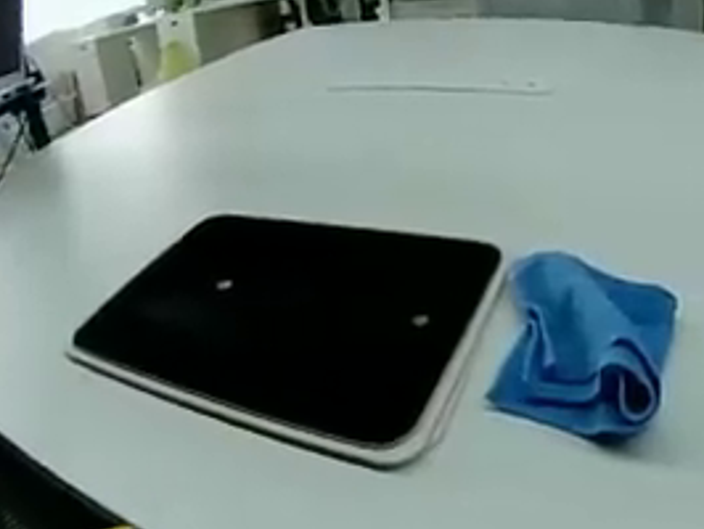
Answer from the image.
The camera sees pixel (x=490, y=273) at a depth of 30 centimeters.
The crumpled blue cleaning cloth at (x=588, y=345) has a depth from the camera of 21 centimeters.
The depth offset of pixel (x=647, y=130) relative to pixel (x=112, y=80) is -393 centimeters.
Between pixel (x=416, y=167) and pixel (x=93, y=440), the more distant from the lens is pixel (x=416, y=167).
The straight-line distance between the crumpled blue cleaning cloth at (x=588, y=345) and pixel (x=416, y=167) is 27 centimeters.
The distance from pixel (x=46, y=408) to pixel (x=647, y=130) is 53 centimeters.
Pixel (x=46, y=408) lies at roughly 27 centimeters from the camera.
